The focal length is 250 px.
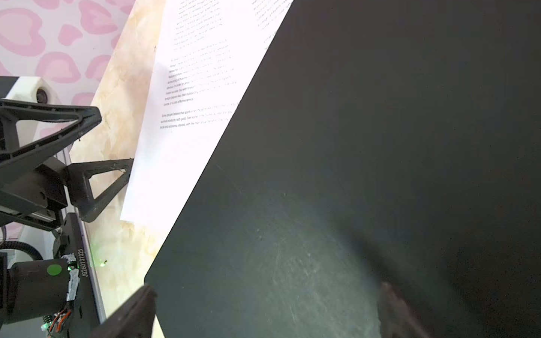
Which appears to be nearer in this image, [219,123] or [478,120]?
[478,120]

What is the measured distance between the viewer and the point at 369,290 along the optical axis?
5.24 inches

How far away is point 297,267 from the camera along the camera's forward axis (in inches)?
6.24

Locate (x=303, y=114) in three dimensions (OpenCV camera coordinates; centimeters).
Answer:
(2.2, -3.5, 17.1)

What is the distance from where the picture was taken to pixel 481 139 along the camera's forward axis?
0.377 ft

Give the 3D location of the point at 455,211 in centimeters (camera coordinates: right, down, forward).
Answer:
(8.3, 1.8, 11.7)

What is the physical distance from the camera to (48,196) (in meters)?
0.252

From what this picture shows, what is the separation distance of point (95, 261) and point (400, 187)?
1.187 feet

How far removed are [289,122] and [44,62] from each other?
51.1cm

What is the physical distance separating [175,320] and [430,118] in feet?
0.760

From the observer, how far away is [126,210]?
0.971 feet

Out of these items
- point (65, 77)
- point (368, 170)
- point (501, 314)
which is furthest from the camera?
point (65, 77)

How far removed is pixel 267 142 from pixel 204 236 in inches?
3.62

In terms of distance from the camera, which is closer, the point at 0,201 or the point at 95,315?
the point at 0,201

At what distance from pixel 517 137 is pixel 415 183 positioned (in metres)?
0.042

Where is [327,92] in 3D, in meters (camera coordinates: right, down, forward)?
(0.037, -0.047, 0.163)

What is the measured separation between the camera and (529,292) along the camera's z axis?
101 mm

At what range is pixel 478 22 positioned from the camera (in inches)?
4.75

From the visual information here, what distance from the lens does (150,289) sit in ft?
0.304

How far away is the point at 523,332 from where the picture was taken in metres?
0.101

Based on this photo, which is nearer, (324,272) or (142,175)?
(324,272)

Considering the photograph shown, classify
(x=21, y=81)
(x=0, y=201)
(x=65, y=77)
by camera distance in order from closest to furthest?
(x=0, y=201) → (x=21, y=81) → (x=65, y=77)

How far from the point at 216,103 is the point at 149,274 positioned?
0.550ft
